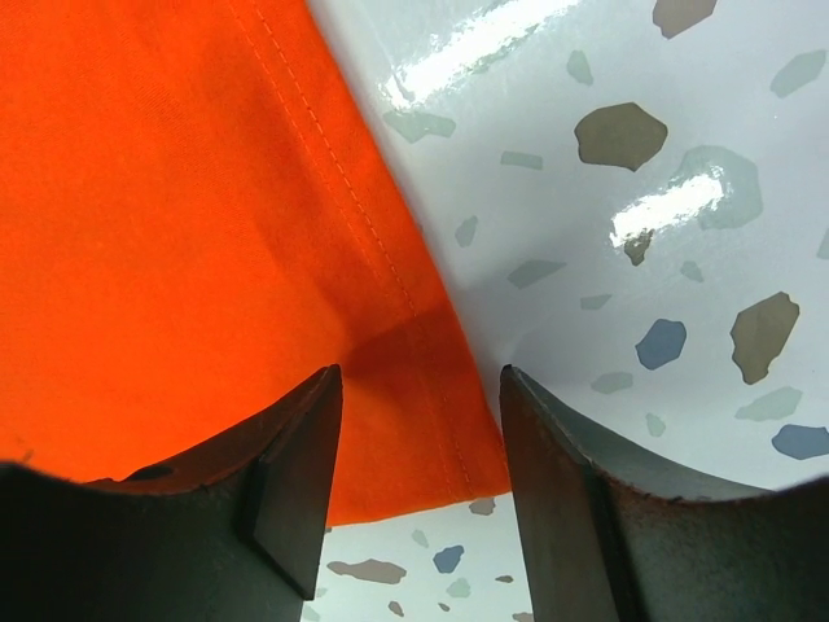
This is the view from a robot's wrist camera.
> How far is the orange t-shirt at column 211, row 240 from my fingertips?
About 3.0 in.
